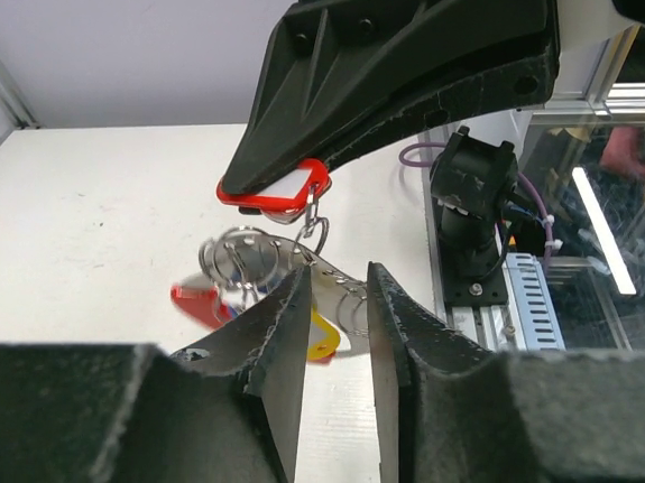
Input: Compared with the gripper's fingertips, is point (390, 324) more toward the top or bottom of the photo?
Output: bottom
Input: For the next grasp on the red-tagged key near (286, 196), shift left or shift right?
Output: left
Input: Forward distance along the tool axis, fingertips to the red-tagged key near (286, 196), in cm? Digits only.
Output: 1.9
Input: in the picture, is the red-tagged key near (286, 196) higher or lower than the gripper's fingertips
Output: higher
